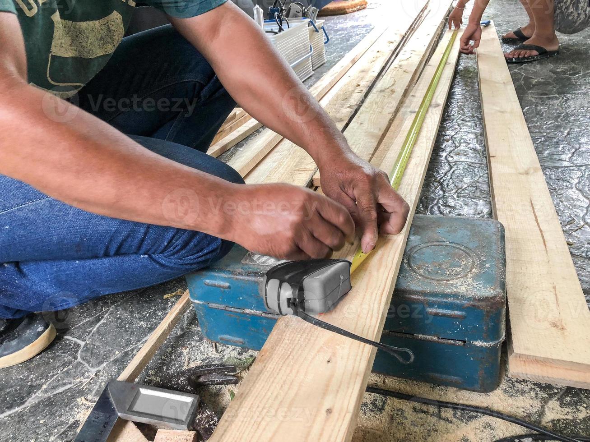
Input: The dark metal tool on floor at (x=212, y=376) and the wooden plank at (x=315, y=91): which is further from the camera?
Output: the wooden plank
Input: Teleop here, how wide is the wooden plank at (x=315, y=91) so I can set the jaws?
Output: approx. 10 centimeters
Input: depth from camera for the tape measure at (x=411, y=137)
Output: approx. 128 centimeters
